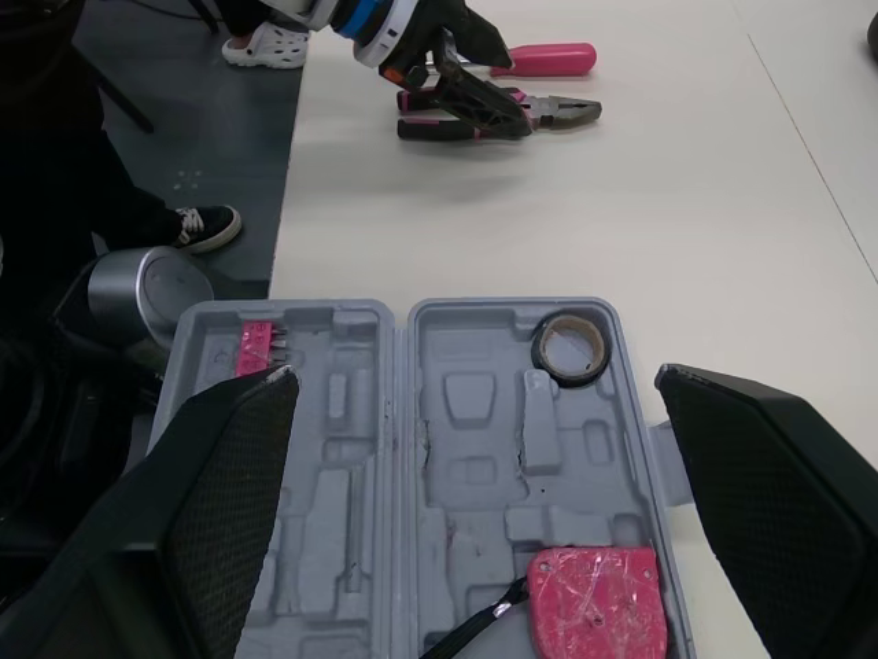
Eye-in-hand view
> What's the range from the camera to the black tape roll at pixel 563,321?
Approx. 30.9 cm.
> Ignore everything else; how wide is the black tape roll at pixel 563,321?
Approx. 4.3 cm.
